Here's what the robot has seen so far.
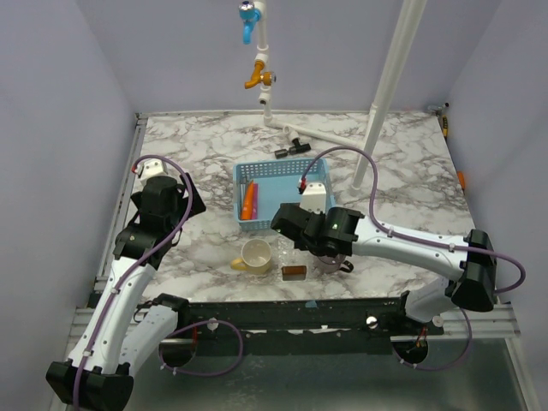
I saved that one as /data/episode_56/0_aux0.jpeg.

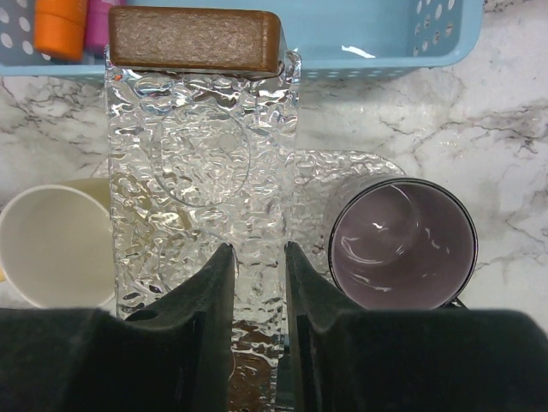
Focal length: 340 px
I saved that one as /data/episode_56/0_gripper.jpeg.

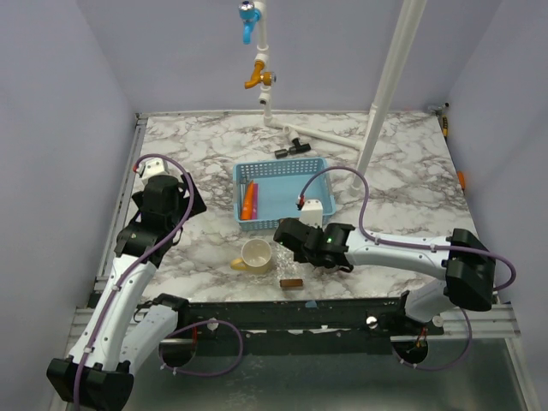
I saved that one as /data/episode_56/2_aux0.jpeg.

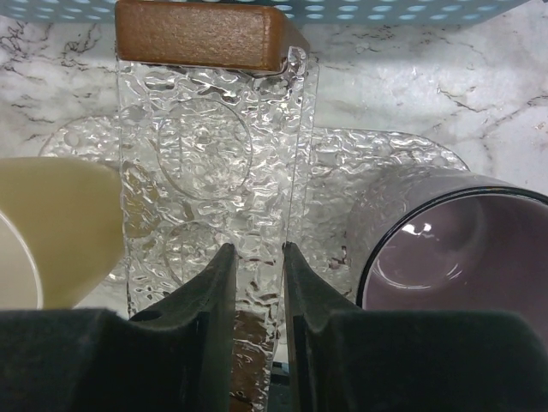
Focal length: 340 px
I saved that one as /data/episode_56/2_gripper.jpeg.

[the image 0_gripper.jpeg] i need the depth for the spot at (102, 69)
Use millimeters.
around 202 mm
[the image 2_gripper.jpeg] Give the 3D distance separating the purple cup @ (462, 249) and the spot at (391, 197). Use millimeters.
around 89 mm
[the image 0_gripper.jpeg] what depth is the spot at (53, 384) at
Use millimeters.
around 32 mm
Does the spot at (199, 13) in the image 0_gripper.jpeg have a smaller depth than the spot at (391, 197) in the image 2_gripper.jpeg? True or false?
true
